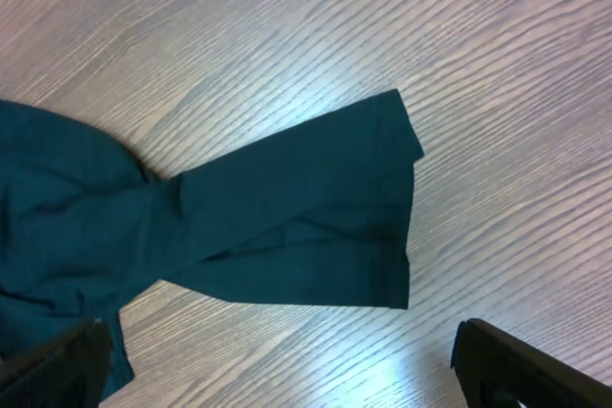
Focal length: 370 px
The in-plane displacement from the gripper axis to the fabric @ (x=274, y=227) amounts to 0.010 meters to the left and 0.118 meters down.
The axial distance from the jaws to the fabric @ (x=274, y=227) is 0.278 meters.
